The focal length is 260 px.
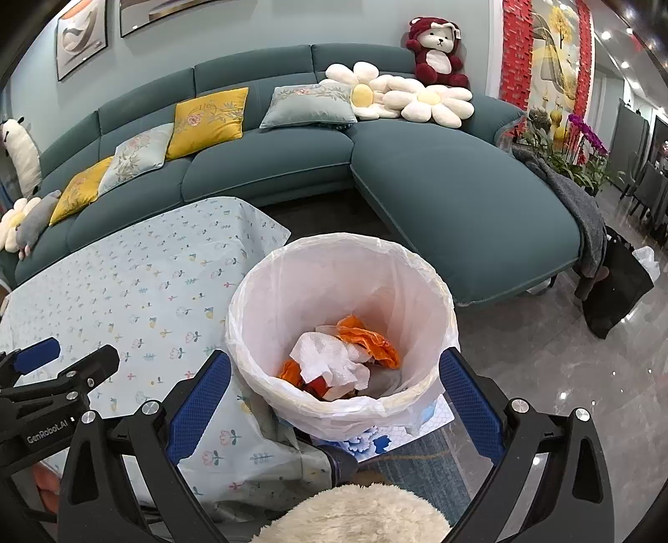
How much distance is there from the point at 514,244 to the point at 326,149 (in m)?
0.750

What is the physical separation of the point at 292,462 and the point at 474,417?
0.709 feet

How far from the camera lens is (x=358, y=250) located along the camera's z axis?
36.0 centimetres

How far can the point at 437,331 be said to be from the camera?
0.898 ft

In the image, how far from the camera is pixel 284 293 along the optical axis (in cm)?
36.7

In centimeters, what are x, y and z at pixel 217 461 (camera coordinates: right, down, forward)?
(-11.2, 17.0, 18.2)

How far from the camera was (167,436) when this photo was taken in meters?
0.060

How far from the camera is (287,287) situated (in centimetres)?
36.7

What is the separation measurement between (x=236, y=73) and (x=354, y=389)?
5.297 ft

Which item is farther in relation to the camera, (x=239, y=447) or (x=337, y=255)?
(x=337, y=255)

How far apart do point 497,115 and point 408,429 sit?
1.463 metres

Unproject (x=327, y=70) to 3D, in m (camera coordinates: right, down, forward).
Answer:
(-0.047, -1.196, 1.115)

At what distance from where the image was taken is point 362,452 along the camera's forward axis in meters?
0.372

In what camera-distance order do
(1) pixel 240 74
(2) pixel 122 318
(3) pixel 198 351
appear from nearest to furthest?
(3) pixel 198 351
(2) pixel 122 318
(1) pixel 240 74

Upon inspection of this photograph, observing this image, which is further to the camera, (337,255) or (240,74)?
(240,74)

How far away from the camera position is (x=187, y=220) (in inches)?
18.66

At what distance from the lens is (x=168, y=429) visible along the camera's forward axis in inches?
2.42

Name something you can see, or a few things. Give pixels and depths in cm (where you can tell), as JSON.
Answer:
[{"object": "thin plastic bag", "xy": [267, 292], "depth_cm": 33.3}, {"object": "fluffy cream stool", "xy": [355, 513]}, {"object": "black bag", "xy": [617, 287]}]
